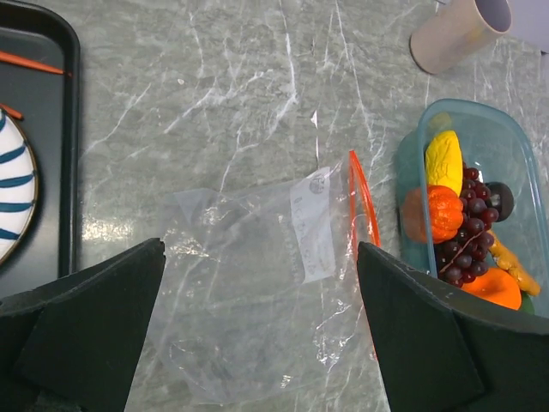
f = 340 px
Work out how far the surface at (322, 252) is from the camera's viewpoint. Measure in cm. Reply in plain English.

From the viewpoint of this photo, the surface at (322, 252) is 42.0 cm away.

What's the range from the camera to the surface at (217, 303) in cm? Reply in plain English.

The camera sees the surface at (217, 303) at a depth of 35.7 cm.

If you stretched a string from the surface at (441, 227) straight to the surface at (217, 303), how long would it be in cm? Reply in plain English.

Measured point to point, the surface at (441, 227) and the surface at (217, 303) are 28.8 cm apart.

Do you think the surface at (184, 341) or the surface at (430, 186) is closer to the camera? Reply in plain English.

Measured from the camera, the closer of the surface at (184, 341) and the surface at (430, 186) is the surface at (184, 341).

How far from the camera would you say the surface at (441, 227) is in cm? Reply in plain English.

The surface at (441, 227) sits 41.9 cm from the camera.

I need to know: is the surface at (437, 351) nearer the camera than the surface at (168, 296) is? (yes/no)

yes

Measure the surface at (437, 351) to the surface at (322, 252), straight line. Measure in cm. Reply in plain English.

In the real scene, the surface at (437, 351) and the surface at (322, 252) are separated by 34.5 cm, point to point.

